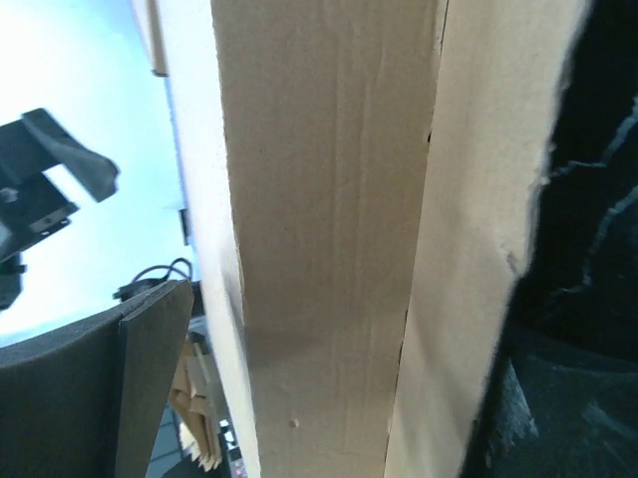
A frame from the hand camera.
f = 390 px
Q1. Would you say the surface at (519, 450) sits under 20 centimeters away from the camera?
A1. yes

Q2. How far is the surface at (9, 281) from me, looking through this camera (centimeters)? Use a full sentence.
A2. The estimated depth of the surface at (9, 281) from the camera is 42.6 centimeters.

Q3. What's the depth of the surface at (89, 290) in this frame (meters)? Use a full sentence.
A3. From where the picture was taken, the surface at (89, 290) is about 0.907 meters away.

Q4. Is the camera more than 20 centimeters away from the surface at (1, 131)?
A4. yes

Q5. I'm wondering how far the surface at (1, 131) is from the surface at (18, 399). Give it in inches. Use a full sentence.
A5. A string stretched from the surface at (18, 399) to the surface at (1, 131) would measure 15.5 inches.

